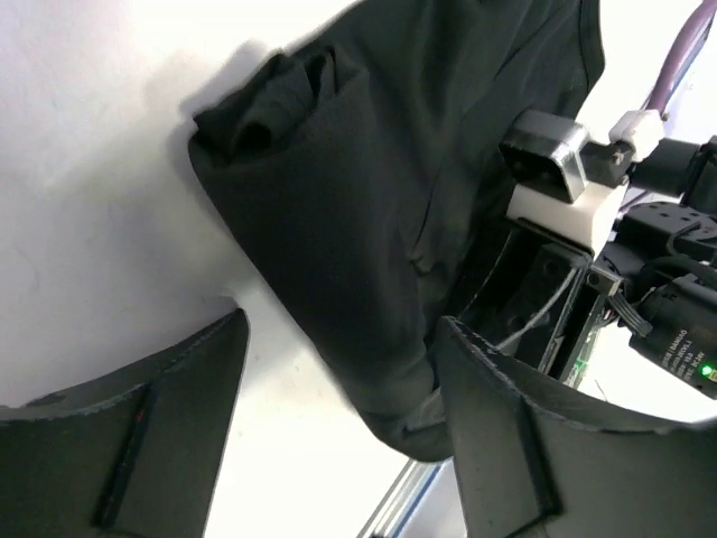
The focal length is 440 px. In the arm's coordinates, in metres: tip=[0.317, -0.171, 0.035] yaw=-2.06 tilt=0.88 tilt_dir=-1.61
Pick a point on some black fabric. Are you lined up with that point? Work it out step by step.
Black fabric: at (364, 260)
Spot straight below the gripper: (317, 311)
Gap right in the image: about 0.014 m
Gap up in the image: about 0.018 m
Image right, in the arm's axes = (cos(yaw), sin(yaw)) = (cos(-2.06), sin(-2.06)) = (-0.470, -0.883)
Image up, in the arm's axes = (-sin(yaw), cos(yaw)) = (0.883, -0.470)
Move = gap right * image right + gap up * image up = 0.014 * (-0.470, -0.883) + 0.018 * (0.883, -0.470) = (0.009, -0.021) m
Goal = tip + move = (0.317, -0.171) + (0.009, -0.021) = (0.326, -0.192) m
Distance to move = sqrt(0.009^2 + (-0.021)^2) = 0.023 m
Lined up (within 0.02 m)? 0.023 >= 0.02, so no
